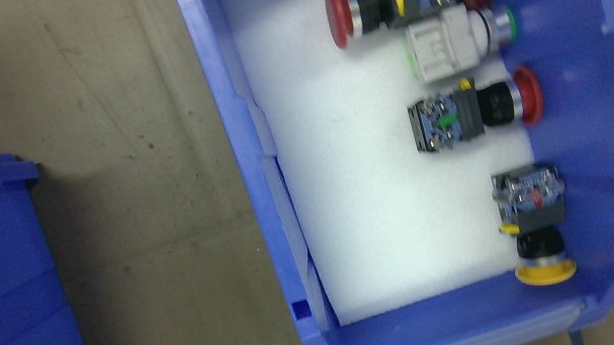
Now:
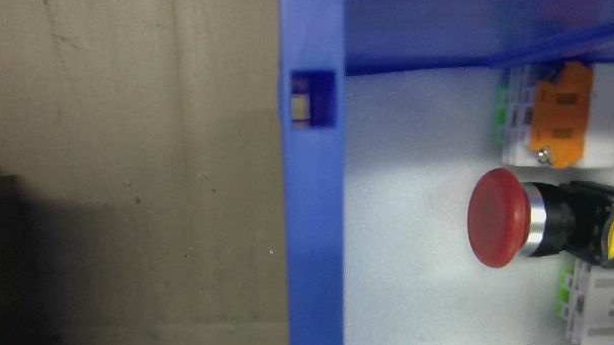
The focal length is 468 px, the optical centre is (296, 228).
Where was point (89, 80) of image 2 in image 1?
[92, 72]
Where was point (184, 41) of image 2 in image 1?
[146, 22]
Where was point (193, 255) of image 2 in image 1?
[202, 173]
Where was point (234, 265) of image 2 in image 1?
[232, 171]
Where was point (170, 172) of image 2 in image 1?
[166, 118]
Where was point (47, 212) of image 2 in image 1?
[92, 177]
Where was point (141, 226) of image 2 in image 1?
[158, 164]
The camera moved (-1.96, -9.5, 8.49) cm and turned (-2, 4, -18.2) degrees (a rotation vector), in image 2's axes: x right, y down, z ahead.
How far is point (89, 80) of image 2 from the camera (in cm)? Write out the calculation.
Same point in image 1: (92, 72)
Lens distortion: small
With the camera's turn undone = (92, 72) rotated by (2, -4, 18.2) degrees = (114, -15)
Parallax in y = -15 - 80 = -95 px
Pixels from centre = -15 - 228 = -243 px
Depth = (focal length * move down - pixels from centre * move ahead) / parallax = (468 * (-9.5) - (-243) * 8.49) / (-95) = (-4446 - (-2063.07)) / (-95) = -2382.93 / (-95) = 25.1 cm
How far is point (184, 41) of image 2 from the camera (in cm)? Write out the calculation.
Same point in image 1: (146, 22)
Lens distortion: small
With the camera's turn undone = (146, 22) rotated by (2, -4, 18.2) degrees = (185, -46)
Parallax in y = -46 - 41 = -87 px
Pixels from centre = -46 - 228 = -274 px
Depth = (focal length * move down - pixels from centre * move ahead) / parallax = (468 * (-9.5) - (-274) * 8.49) / (-87) = (-4446 - (-2326.26)) / (-87) = -2119.74 / (-87) = 24.4 cm
